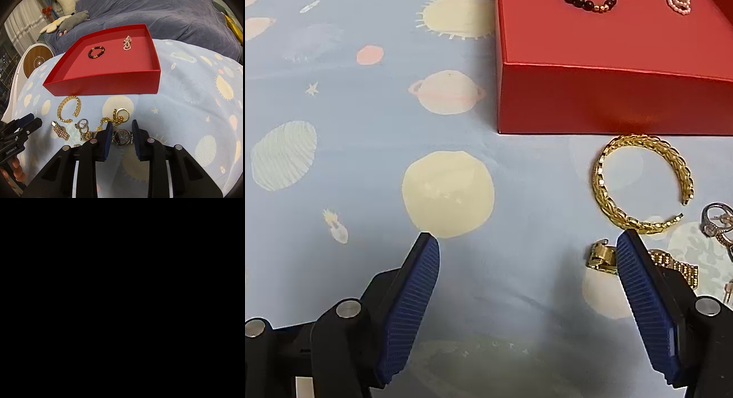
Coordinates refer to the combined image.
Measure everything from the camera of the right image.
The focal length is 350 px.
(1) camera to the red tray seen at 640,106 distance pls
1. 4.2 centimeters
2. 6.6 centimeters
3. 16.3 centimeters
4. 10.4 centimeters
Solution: 3.
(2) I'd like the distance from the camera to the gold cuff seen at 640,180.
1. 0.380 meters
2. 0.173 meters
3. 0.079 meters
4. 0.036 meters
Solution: 2.
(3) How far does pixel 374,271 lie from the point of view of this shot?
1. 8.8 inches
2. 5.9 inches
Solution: 2.
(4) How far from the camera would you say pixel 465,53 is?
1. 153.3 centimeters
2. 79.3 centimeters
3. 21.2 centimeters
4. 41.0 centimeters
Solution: 3.
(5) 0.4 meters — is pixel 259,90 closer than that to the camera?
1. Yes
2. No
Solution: 1.
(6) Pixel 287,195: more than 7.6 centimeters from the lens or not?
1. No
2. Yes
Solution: 2.
